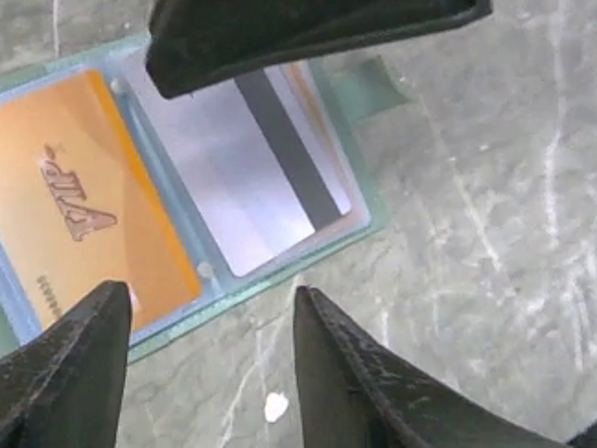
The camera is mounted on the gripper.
nearest to cam (point (513, 257)|point (209, 412)) ... point (209, 412)
point (448, 188) depth from viewpoint ... 312 mm
point (24, 118) distance from viewpoint ... 227 mm
estimated depth of point (6, 135) ... 224 mm
camera depth of point (126, 275) ... 237 mm
